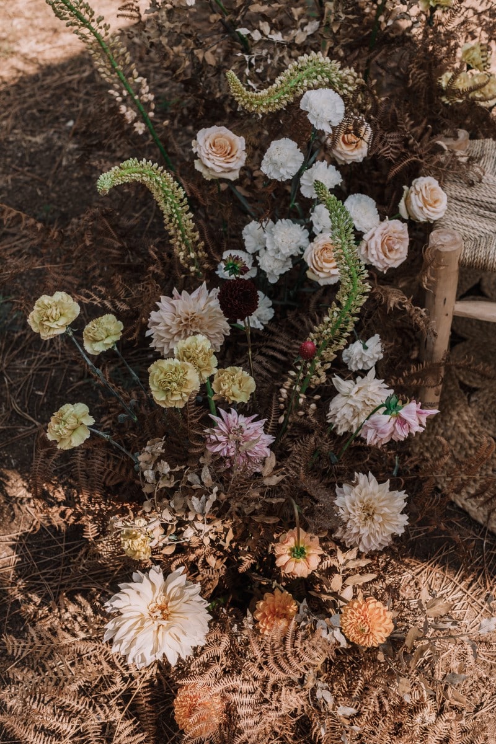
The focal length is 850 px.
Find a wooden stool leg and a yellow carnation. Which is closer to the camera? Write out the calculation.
Wooden stool leg: at (440, 304), depth ≈ 118.1 cm
Yellow carnation: at (53, 315), depth ≈ 102.5 cm
Comparison: 102.5 < 118.1
Closer to the camera: yellow carnation
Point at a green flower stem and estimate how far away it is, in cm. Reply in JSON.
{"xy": [100, 374], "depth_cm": 108.2}
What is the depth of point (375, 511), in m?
1.050
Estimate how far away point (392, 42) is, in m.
1.284
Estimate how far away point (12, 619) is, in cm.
121.2
